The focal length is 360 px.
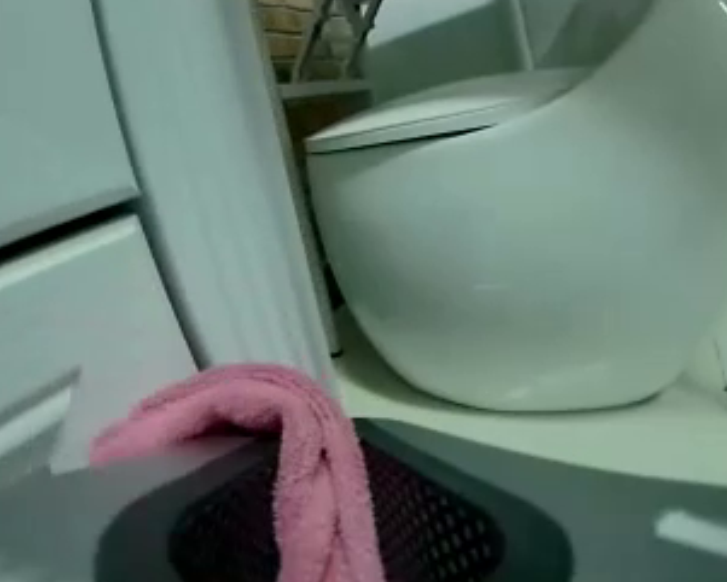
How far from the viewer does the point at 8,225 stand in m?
0.056

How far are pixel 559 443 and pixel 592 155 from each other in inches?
14.41

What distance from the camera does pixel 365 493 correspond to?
0.095 metres

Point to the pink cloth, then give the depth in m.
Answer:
[317,496], 0.091 m

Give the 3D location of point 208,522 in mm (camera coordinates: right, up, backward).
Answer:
(-30, -49, -67)

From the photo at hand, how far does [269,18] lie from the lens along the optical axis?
0.531 meters

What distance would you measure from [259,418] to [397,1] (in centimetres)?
95.1

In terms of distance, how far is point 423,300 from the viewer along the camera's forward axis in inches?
17.20

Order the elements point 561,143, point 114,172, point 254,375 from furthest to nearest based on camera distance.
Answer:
point 561,143 → point 254,375 → point 114,172

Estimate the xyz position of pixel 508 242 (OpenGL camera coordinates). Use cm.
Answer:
(14.6, 4.6, -35.9)

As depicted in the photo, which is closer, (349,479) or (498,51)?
(349,479)

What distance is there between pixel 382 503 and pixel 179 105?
12.1 cm

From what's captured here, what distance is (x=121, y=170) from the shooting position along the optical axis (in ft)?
0.251

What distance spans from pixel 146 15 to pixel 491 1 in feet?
2.729

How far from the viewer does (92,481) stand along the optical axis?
63mm

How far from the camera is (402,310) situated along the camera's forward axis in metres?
0.462

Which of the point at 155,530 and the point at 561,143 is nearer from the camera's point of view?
the point at 155,530

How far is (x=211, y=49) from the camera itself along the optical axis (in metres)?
0.086
